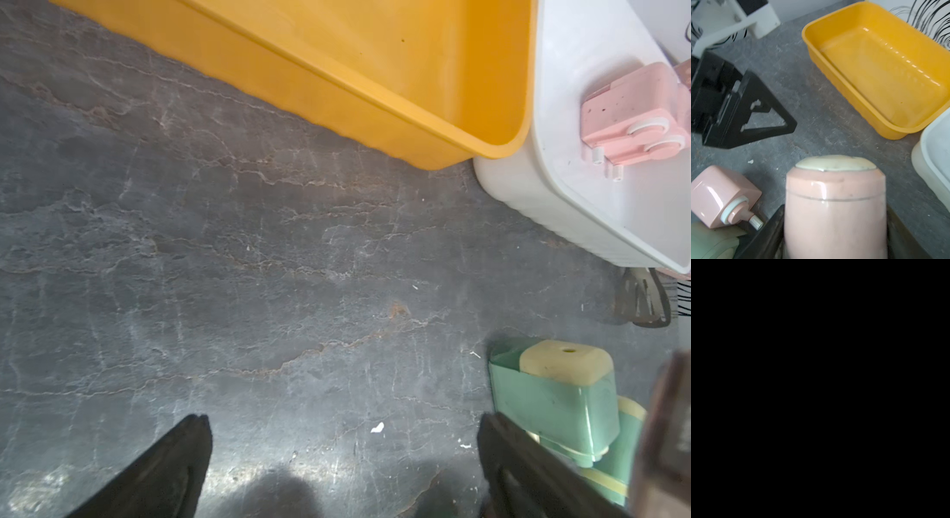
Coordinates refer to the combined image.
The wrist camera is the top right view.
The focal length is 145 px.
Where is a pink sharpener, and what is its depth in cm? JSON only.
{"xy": [835, 201], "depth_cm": 6.2}
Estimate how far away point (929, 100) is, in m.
0.35
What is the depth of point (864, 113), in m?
0.30
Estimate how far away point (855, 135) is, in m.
0.32
